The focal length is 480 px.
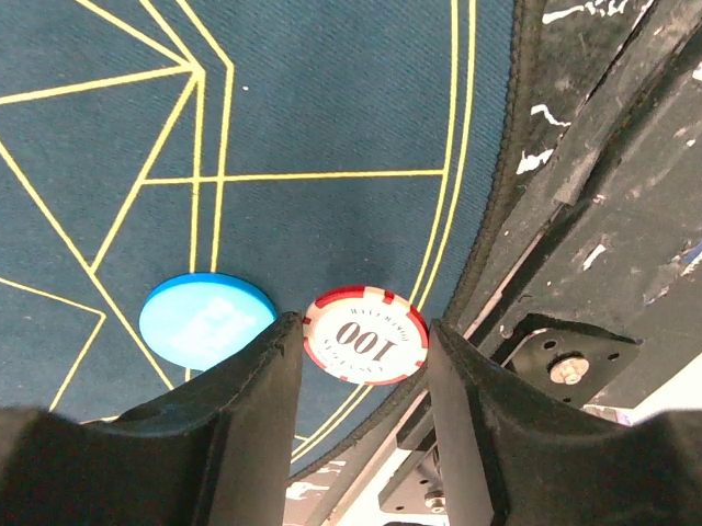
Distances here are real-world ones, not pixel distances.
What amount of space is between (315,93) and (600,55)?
0.085 metres

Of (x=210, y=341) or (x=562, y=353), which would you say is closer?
(x=210, y=341)

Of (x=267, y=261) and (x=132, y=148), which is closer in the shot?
(x=132, y=148)

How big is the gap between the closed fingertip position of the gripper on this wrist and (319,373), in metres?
0.076

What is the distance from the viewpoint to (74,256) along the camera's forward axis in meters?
0.162

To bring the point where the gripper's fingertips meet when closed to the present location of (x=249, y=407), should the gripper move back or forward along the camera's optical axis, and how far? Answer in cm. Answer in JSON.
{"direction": "back", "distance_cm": 7.0}

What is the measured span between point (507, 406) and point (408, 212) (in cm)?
9.5

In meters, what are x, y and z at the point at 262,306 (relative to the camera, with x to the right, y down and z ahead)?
(-0.032, 0.016, 0.178)

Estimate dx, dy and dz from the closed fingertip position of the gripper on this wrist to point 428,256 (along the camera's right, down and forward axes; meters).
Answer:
(0.025, -0.021, 0.027)

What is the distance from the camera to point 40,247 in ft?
0.520

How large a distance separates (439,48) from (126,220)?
0.358ft

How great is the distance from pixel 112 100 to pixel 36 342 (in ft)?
0.361

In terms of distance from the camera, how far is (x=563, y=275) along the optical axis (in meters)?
0.203

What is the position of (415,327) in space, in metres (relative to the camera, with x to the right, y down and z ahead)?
(0.019, 0.019, 0.141)

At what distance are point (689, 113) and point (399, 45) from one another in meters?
0.107

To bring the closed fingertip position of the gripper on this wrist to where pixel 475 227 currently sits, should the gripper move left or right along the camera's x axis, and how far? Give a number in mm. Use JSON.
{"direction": "right", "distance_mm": 41}

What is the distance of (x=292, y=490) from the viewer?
0.303m

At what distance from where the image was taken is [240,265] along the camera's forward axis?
17.1 cm

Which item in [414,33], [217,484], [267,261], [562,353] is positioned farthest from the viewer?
[562,353]

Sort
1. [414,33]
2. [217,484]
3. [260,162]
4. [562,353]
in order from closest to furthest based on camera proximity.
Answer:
1. [217,484]
2. [414,33]
3. [260,162]
4. [562,353]

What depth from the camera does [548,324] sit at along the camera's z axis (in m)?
0.223

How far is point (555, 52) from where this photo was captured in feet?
0.444

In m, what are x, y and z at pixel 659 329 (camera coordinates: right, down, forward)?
(0.154, 0.033, 0.228)

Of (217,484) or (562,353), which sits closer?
(217,484)

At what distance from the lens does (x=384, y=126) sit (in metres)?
0.141

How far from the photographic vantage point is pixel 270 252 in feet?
0.552

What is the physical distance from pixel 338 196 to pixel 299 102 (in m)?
0.033
